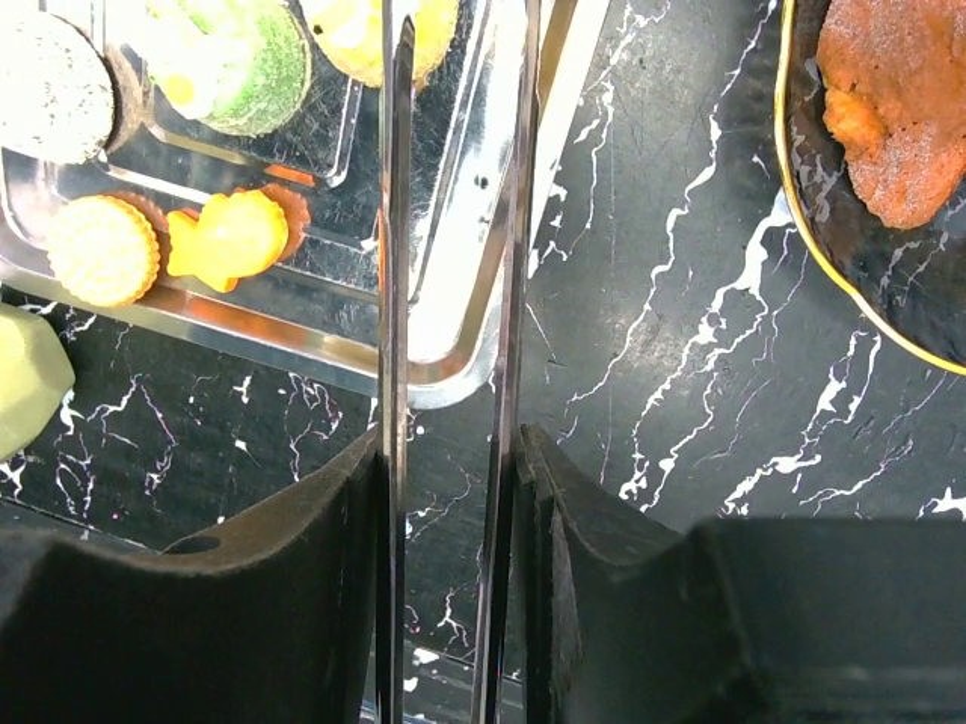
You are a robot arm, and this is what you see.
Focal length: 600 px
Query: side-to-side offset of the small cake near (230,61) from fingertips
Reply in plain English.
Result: The TCP must translate sideways to align with the small cake near (230,61), by 7.8 centimeters to the left.
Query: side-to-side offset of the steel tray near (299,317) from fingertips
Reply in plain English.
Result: The TCP must translate sideways to align with the steel tray, by 7.7 centimeters to the left.
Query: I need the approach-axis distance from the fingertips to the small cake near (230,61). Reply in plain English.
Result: Moving straight along its axis, the tool tip reaches the level of the small cake near (230,61) after 13.2 centimeters.
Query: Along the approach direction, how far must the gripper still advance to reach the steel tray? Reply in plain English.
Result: Only counting the approach direction, the steel tray is forward of the fingertip plane by 11.6 centimeters.
